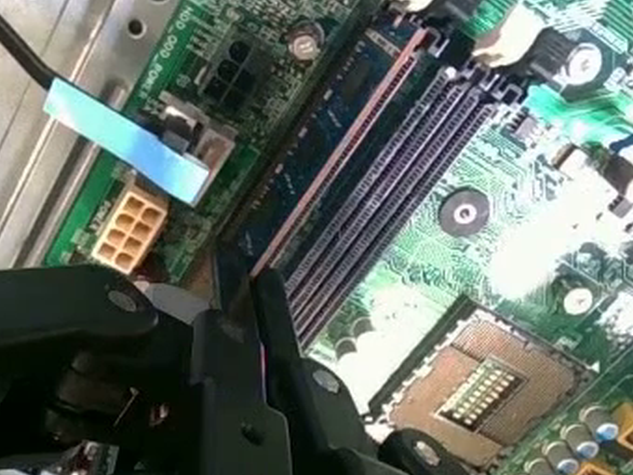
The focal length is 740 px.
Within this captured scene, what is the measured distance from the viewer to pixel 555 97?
0.17 metres

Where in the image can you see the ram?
(330, 174)

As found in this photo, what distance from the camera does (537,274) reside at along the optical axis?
192 mm

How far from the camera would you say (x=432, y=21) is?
14.9cm

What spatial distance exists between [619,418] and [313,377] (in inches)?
4.83

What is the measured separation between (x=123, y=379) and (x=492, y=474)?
0.14m

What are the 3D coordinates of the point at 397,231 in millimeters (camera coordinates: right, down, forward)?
(18, -1, 175)

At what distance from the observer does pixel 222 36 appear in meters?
0.16

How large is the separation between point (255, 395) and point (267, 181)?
0.214 feet

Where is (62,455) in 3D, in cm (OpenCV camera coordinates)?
(-3.6, 3.1, 10.0)

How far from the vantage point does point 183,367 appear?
11.1 centimetres

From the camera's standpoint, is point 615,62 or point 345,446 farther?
point 615,62

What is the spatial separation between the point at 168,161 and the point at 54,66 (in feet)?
0.15

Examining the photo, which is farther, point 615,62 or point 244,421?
point 615,62

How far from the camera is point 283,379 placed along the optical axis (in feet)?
0.41

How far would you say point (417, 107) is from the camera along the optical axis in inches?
6.42

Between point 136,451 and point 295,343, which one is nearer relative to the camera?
point 136,451

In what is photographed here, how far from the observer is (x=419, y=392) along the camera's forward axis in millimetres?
200
